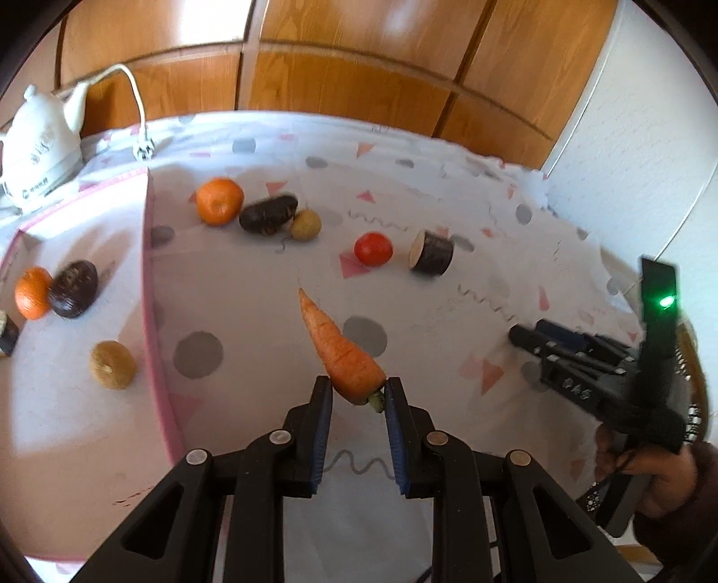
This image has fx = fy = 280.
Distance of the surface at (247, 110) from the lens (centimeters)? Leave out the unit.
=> 34.8
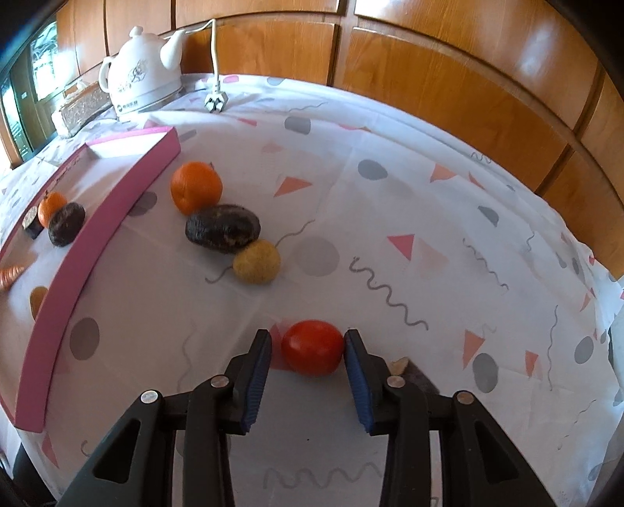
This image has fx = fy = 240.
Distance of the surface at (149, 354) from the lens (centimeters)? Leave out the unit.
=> 11.1
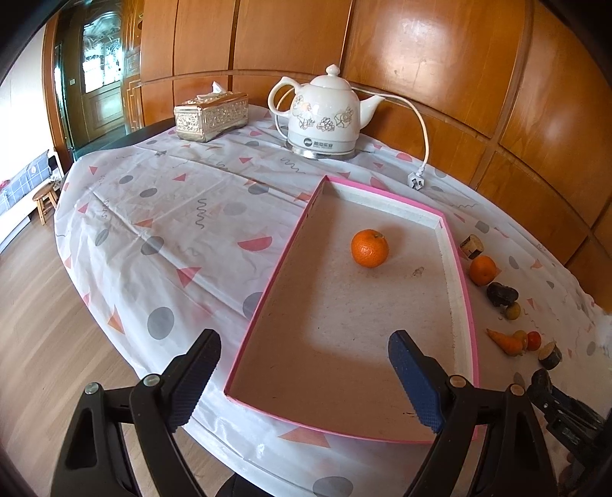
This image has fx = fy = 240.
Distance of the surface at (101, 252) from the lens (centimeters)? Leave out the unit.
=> 21.6
